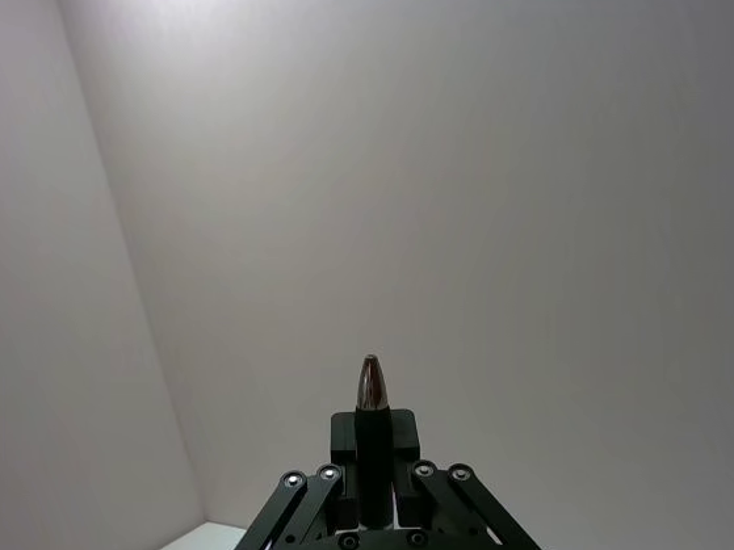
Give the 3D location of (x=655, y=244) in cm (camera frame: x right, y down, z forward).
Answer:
(20.8, -2.2, 37.3)

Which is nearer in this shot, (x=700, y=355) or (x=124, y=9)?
(x=700, y=355)

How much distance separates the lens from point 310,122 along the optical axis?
57.8 cm

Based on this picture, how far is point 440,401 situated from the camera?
0.532 m

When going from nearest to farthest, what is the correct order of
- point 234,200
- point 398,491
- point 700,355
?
point 398,491 < point 700,355 < point 234,200

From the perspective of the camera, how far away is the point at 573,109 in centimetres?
39.5

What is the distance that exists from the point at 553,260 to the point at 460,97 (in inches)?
6.43

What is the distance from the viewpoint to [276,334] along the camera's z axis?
68.9 centimetres

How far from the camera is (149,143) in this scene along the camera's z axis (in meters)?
0.805

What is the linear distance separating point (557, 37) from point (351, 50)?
0.212 metres

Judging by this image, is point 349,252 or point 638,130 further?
point 349,252

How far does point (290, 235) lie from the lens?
0.634 metres

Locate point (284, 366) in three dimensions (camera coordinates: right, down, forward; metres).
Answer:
(-0.111, 0.123, 0.692)

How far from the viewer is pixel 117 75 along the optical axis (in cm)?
83.8

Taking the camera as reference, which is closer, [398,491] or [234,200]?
[398,491]

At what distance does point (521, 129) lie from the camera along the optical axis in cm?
42.4

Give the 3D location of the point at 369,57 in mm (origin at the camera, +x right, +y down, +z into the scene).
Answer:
(3, -216, 510)

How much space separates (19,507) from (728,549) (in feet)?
2.651

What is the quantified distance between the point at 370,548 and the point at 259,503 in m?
0.765

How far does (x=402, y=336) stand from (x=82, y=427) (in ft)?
1.792

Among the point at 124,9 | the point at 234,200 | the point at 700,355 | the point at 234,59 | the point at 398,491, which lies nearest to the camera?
the point at 398,491

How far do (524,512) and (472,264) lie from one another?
24.1cm

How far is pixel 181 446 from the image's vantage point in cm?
89.4
